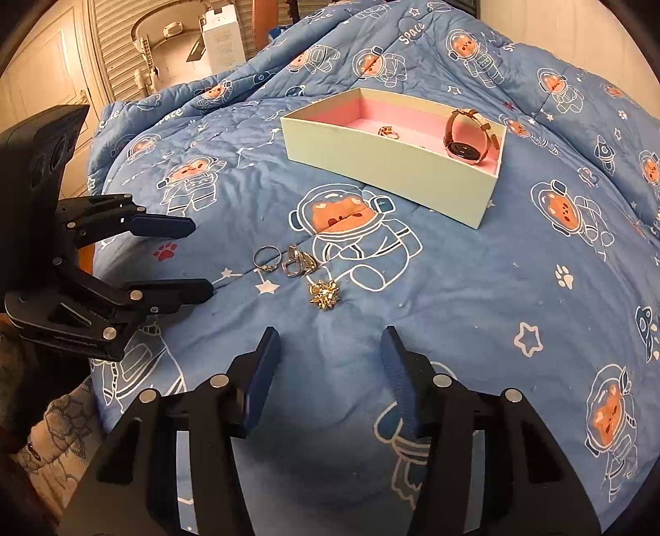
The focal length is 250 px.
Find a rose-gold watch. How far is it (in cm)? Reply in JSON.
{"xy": [461, 151], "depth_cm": 23.2}
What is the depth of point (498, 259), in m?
0.146
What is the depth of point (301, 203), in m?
0.196
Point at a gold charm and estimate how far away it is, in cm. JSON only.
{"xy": [324, 292], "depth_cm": 14.1}
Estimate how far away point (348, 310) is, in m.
0.134
